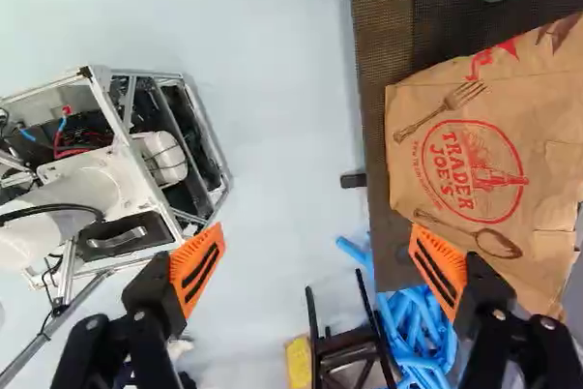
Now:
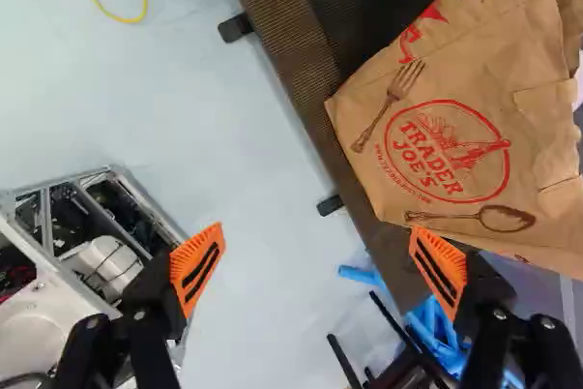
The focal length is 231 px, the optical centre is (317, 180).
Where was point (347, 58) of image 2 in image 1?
[424, 52]
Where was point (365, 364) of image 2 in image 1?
[328, 323]
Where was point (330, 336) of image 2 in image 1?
[308, 288]
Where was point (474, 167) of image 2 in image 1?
[490, 192]
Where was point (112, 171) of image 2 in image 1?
[183, 80]
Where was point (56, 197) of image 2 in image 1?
[138, 87]
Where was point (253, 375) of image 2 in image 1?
[236, 291]
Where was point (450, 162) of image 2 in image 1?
[472, 180]
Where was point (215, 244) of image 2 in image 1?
on the gripper
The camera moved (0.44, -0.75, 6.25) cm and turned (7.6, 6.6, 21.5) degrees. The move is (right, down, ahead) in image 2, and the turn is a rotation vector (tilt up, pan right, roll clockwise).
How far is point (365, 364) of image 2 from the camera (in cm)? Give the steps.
Match in image 1: (328, 323)
Lens distortion: small
Without the rotation = (328, 323) rotated by (-7.6, -6.6, -21.5) degrees = (364, 356)
Parallax in y = 356 − 364 = -8 px, too small to triangulate
Depth ≈ 151.1 cm
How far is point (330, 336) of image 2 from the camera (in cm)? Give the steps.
Match in image 1: (308, 288)
Lens distortion: small
Without the rotation = (308, 288) rotated by (-7.6, -6.6, -21.5) degrees = (330, 328)
Parallax in y = 328 − 336 = -8 px, too small to triangulate
Depth ≈ 136.3 cm
